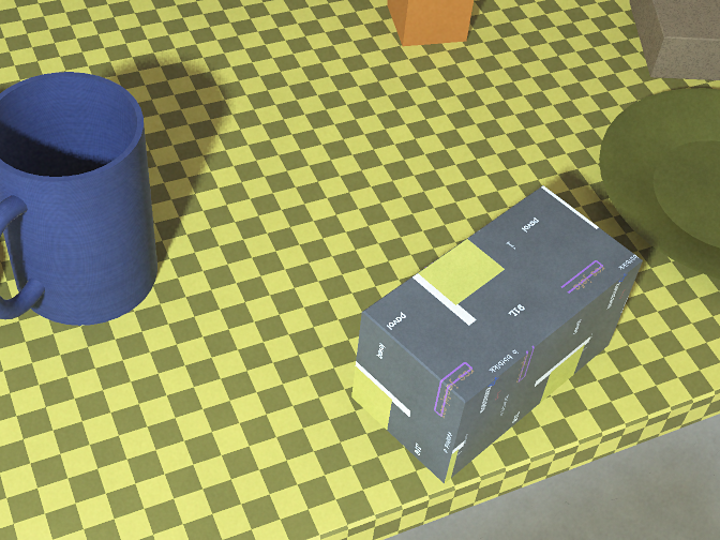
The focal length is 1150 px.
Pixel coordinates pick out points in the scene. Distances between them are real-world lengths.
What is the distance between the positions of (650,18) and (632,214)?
7.11 inches

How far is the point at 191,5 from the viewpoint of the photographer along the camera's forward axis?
79.5 centimetres

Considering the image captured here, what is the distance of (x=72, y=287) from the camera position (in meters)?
0.59

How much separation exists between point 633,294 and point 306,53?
0.904 ft

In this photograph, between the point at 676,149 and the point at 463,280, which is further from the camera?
the point at 676,149

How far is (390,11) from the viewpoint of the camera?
31.71 inches

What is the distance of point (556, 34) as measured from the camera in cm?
80.6

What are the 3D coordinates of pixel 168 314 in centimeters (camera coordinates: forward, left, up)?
(62.5, 10.3, -2.4)

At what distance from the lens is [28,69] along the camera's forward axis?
0.74 meters

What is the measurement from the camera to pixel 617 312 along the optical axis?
603mm

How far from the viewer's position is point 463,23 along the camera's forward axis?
78.0cm

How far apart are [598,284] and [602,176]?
0.15 meters

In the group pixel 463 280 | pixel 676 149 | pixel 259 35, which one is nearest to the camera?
pixel 463 280

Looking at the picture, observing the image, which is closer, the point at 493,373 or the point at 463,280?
the point at 493,373

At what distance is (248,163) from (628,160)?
236 millimetres

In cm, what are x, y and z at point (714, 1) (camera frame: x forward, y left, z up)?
(78.6, -24.4, 18.5)

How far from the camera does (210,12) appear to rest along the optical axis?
0.79 meters
